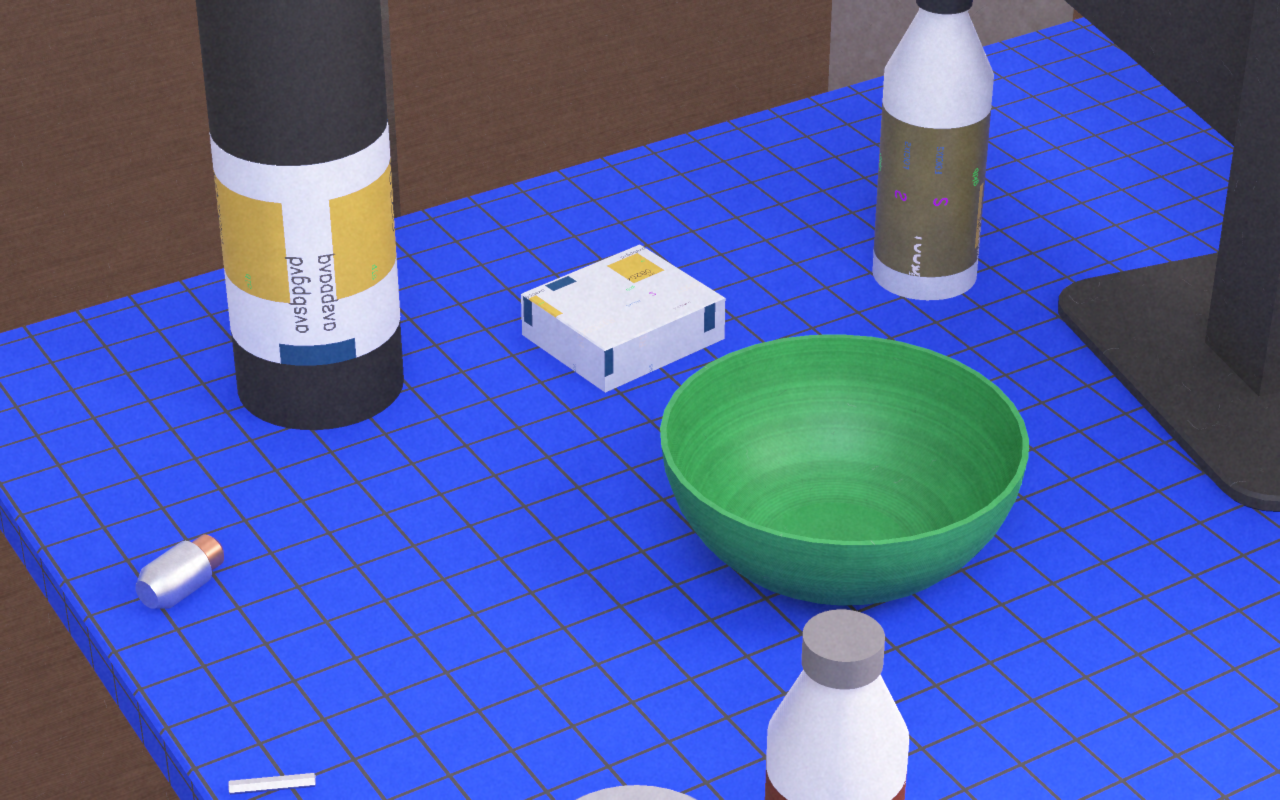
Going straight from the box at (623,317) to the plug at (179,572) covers 1.0 feet.
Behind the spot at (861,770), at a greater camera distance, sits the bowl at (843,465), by 1.1 feet.
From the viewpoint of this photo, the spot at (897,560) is 3.7 feet away.
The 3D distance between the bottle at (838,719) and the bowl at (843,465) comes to 1.1 feet.
